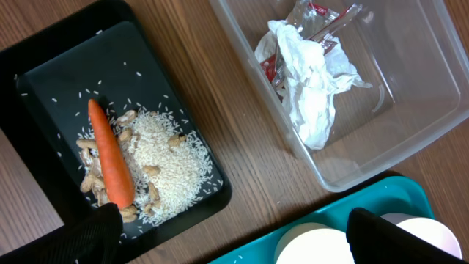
<question>Find the gripper displacement, left-right and up-down in the camera view, that aligns it with the black tray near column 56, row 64.</question>
<answer>Approximately 22.0 cm left and 2.0 cm up.</answer>
<question>Left or right of the gripper: the carrot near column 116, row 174?</question>
<answer>Easy: left.</answer>
